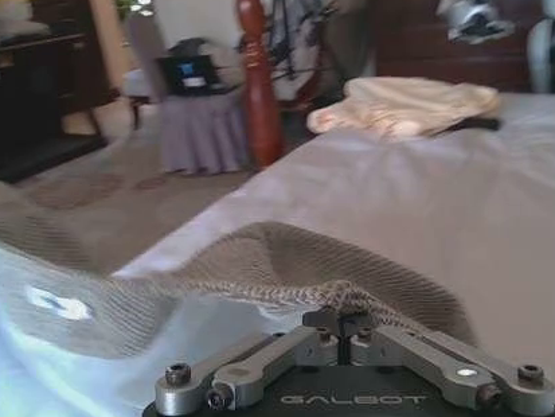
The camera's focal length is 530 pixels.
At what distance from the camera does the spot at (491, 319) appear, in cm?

62.6 cm

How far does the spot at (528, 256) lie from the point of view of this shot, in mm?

729 mm

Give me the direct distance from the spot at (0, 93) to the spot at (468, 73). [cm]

286.8 cm

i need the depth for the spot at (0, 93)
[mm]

3374 mm

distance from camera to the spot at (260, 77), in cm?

142.4 cm

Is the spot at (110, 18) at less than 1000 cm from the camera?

Yes

